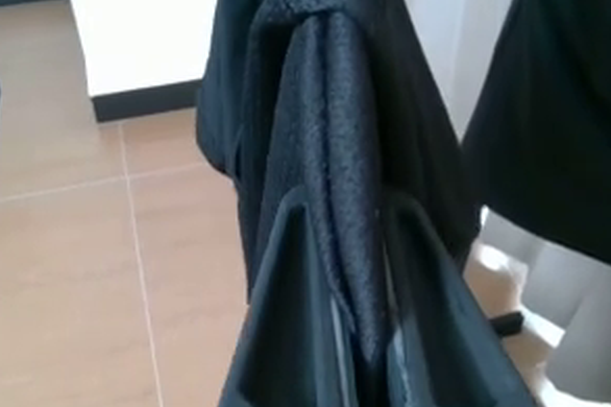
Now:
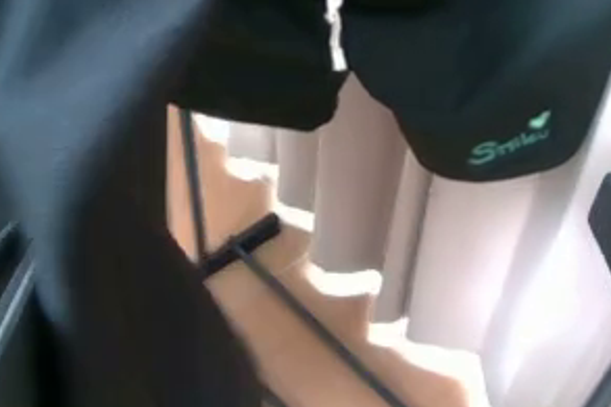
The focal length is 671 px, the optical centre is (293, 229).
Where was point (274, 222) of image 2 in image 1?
[518, 321]
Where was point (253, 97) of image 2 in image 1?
[587, 223]
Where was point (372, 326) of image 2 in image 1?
out of view
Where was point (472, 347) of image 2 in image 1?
out of view
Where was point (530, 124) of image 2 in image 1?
out of view
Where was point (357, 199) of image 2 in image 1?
out of view
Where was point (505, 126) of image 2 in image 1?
out of view
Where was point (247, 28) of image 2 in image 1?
out of view
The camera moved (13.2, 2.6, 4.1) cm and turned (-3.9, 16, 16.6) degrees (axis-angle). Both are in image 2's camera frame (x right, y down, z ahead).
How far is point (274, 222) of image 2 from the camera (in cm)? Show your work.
Match in image 1: (518, 321)
Lens distortion: small
Without the rotation = (518, 321) rotated by (3.9, -16, -16.6) degrees = (334, 234)
Shift in x = 334 - 274 = 60 px
Pixels from centre = 334 - 293 = 41 px
Depth = (focal length × move right - pixels from centre × move ahead) / shift = (671 × 13.2 - 41 × 4.1) / 60 = (8857.2 - 168.1) / 60 = 8689.1 / 60 = 144.8 cm
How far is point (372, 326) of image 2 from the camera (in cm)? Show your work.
Match in image 1: out of view, so can't triangulate
Estimated depth ≈ 130.2 cm
